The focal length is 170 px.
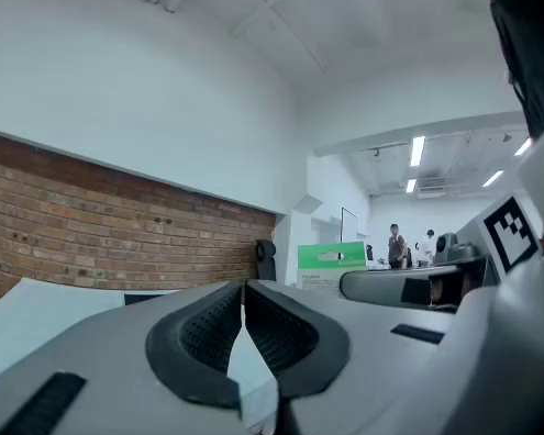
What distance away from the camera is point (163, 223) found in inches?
33.53

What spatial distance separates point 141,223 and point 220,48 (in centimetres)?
152.2

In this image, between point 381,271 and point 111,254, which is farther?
point 111,254

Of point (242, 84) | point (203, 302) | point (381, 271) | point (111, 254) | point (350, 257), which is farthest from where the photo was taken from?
point (242, 84)

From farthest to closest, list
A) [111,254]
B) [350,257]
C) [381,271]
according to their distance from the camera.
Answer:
[111,254] > [350,257] > [381,271]

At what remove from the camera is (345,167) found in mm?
3340

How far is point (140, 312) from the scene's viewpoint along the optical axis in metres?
0.058

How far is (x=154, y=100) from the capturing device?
63.1 cm

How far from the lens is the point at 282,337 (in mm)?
78

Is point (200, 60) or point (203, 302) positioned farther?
point (200, 60)

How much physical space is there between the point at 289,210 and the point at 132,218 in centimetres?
129.3

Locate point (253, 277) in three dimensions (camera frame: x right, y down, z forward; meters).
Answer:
(-0.158, 0.544, 1.468)

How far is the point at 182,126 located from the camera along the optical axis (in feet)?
2.582

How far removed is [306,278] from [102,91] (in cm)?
109.6

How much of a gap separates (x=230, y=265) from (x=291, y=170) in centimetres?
106.7

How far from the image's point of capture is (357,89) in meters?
1.407

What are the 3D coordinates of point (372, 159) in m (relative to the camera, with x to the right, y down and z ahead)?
(2.421, -1.305, 3.631)

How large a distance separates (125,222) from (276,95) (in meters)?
1.843

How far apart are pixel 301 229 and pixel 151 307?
172.2 cm

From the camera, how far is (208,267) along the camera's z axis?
1105 mm

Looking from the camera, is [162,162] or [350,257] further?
[162,162]

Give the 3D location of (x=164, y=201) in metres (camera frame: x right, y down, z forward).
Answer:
(-0.637, -0.086, 0.853)

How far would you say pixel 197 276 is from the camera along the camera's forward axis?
1.037 meters
